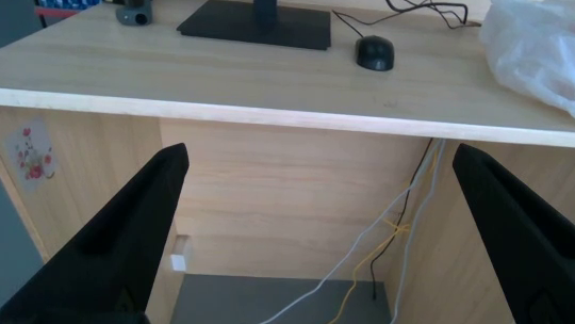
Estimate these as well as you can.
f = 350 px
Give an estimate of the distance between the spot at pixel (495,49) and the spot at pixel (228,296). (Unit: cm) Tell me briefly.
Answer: From the spot at pixel (495,49) to the spot at pixel (228,296) it is 108.0 cm.
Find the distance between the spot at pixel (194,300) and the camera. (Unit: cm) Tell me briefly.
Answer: The spot at pixel (194,300) has a depth from the camera of 118.4 cm.
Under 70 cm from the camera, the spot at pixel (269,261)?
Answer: no
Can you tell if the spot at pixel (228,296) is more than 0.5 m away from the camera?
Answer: yes
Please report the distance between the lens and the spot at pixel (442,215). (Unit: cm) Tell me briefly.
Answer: Looking through the camera, the spot at pixel (442,215) is about 87.6 cm away.
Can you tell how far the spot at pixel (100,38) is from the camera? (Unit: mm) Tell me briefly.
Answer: The camera sees the spot at pixel (100,38) at a depth of 478 mm.
